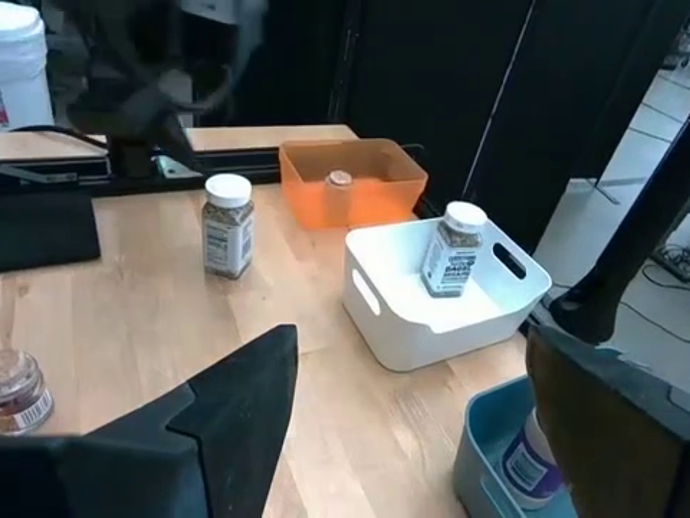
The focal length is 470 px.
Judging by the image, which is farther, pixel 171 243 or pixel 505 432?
pixel 171 243

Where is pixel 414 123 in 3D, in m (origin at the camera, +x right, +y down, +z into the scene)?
(0.222, -0.429, 1.467)

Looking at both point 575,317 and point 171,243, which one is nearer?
point 171,243

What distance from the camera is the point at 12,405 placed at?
331 mm

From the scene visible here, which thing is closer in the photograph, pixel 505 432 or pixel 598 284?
pixel 505 432

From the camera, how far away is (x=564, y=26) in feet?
4.592

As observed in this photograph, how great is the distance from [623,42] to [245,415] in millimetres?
1910

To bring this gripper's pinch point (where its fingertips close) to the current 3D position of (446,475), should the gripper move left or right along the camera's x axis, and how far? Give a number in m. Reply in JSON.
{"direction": "right", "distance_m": 0.068}

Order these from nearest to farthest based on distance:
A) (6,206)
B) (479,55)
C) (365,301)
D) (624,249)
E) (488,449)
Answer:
(488,449) → (365,301) → (6,206) → (479,55) → (624,249)

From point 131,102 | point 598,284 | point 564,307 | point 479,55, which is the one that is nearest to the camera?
point 131,102

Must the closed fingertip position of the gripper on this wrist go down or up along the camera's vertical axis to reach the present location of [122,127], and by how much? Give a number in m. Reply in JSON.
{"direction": "up", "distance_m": 0.103}

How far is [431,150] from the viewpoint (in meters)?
1.560

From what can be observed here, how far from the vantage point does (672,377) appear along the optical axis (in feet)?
5.462

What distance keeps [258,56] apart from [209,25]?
1.061 meters

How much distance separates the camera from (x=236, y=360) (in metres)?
0.085

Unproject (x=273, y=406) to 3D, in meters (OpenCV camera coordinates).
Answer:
(-0.013, 0.028, 0.089)

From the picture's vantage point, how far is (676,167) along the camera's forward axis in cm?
138.6

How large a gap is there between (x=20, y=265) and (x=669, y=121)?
15.857 feet

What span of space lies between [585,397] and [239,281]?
0.469 metres

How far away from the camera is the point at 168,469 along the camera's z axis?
0.054 metres

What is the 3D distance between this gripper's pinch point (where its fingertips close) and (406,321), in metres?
0.302

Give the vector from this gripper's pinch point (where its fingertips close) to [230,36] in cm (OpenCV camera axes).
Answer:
(-9.2, -16.7, 20.6)

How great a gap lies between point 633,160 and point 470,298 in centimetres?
331.7

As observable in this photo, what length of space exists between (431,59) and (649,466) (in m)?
1.434

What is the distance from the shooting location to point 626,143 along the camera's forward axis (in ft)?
11.122

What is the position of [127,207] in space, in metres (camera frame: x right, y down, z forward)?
(-0.269, -0.063, 0.590)

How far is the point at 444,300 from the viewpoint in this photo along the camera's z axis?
0.546 meters
